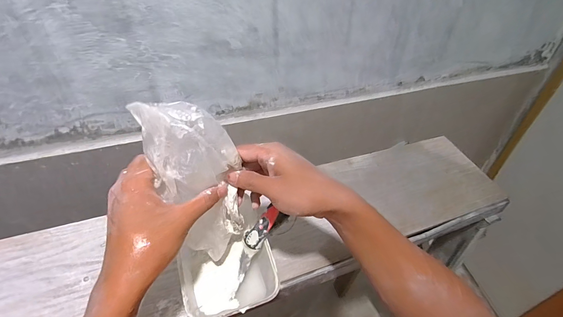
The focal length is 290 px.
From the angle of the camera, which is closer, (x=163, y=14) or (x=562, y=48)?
(x=163, y=14)

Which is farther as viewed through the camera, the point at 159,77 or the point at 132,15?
the point at 159,77

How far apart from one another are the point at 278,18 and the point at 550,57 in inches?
41.59

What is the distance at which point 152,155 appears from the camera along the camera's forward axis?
278mm

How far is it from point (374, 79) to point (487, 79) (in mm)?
515

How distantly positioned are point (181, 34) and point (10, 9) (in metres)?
0.297

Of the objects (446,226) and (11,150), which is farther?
(11,150)

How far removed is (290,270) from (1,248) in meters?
0.432

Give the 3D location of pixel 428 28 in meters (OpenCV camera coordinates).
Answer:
(0.417, -0.368, 0.826)

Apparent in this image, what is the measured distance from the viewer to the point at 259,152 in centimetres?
33.2

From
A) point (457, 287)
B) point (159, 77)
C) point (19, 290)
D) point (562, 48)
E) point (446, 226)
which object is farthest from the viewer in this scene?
point (562, 48)

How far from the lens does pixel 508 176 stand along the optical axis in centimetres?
126.9

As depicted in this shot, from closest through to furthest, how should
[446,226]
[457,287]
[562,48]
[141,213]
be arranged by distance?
[141,213], [457,287], [446,226], [562,48]

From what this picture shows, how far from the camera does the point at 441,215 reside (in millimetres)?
573

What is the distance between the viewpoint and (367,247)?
13.27 inches

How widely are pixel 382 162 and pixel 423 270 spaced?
34.1 centimetres

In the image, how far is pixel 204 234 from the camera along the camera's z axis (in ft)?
1.194

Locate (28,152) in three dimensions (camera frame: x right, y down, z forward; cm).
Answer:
(-60.8, -1.5, 70.2)

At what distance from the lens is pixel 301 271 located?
466 mm

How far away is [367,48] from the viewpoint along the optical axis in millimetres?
811

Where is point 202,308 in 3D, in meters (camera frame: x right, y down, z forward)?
(-0.106, 0.200, 0.390)

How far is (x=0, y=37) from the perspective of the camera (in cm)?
55.5

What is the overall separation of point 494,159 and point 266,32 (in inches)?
47.65
